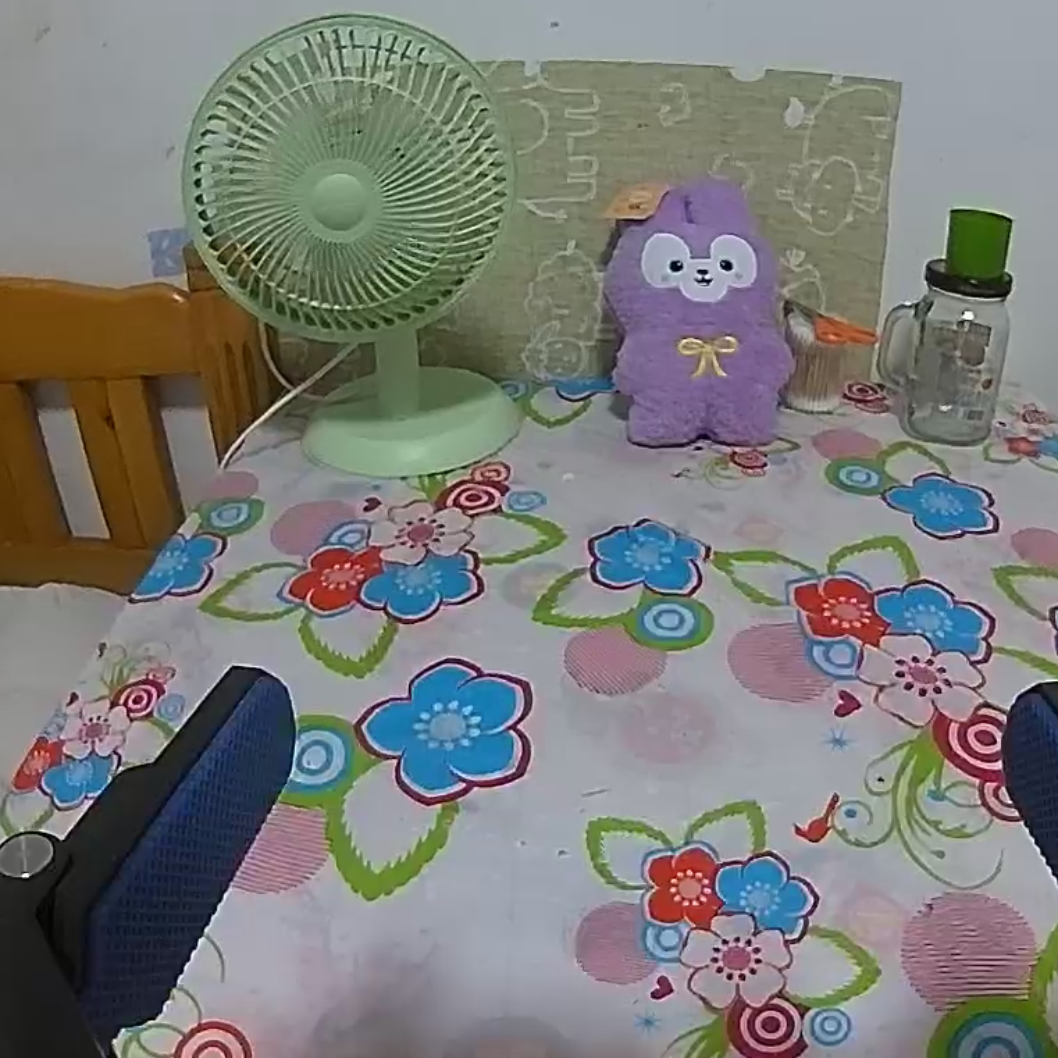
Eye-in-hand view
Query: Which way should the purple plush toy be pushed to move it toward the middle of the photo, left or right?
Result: left
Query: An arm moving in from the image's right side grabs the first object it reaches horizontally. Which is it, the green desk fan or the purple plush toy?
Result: the purple plush toy
